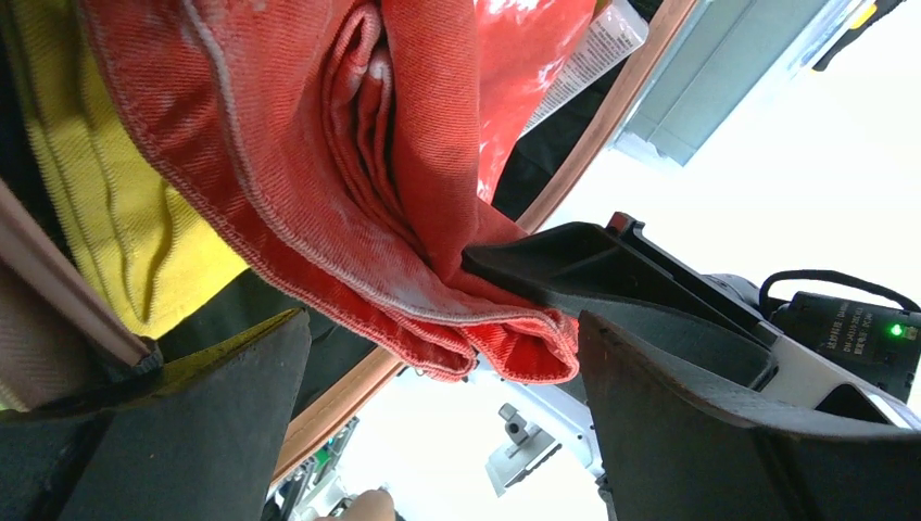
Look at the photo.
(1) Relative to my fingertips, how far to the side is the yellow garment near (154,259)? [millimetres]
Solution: My estimate is 103 millimetres to the left.
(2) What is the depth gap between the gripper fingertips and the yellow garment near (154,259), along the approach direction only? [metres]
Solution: Approximately 0.024 metres.
